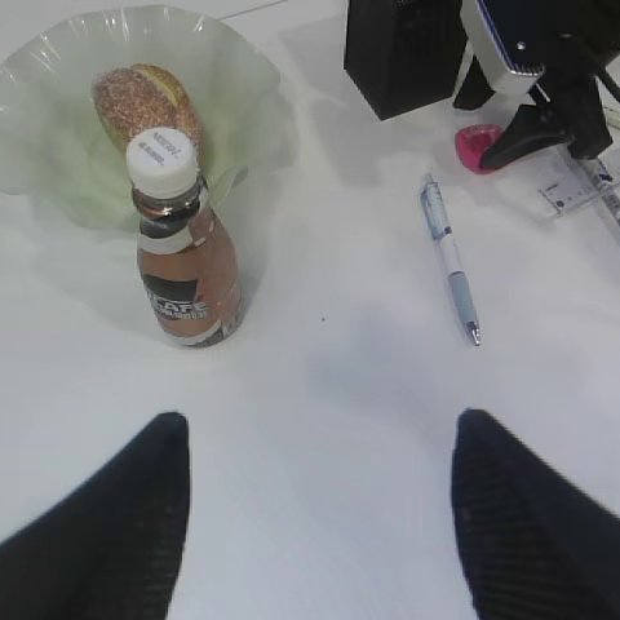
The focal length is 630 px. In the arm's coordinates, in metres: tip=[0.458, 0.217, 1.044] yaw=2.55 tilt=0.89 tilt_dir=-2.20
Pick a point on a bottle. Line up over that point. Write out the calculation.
Bottle: at (186, 258)
Where the gripper would land: (292, 590)
Gap right in the image ≈ -0.062 m
Gap up in the image ≈ 0.152 m
Image right, in the arm's axes = (cos(yaw), sin(yaw)) = (cos(2.55), sin(2.55)) = (-0.830, 0.558)
Image up, in the arm's axes = (-sin(yaw), cos(yaw)) = (-0.558, -0.830)
Move = gap right × image right + gap up × image up = -0.062 × (-0.830, 0.558) + 0.152 × (-0.558, -0.830) = (-0.033, -0.161) m
Goal = tip + move = (0.458, 0.217) + (-0.033, -0.161) = (0.425, 0.056) m
Distance to move = √((-0.033)² + (-0.161)²) = 0.164 m
Lined up before moving (within 0.02 m)? 0.164 ≥ 0.02, so no
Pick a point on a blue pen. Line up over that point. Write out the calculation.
Blue pen: at (430, 193)
Where the gripper would land: (292, 590)
Gap right in the image ≈ 0.099 m
Gap up in the image ≈ 0.275 m
Image right, in the arm's axes = (cos(yaw), sin(yaw)) = (cos(2.55), sin(2.55)) = (-0.830, 0.558)
Image up, in the arm's axes = (-sin(yaw), cos(yaw)) = (-0.558, -0.830)
Move = gap right × image right + gap up × image up = 0.099 × (-0.830, 0.558) + 0.275 × (-0.558, -0.830) = (-0.236, -0.173) m
Goal = tip + move = (0.458, 0.217) + (-0.236, -0.173) = (0.222, 0.044) m
Distance to move = √((-0.236)² + (-0.173)²) = 0.293 m
Lined up before moving (within 0.02 m)? 0.293 ≥ 0.02, so no
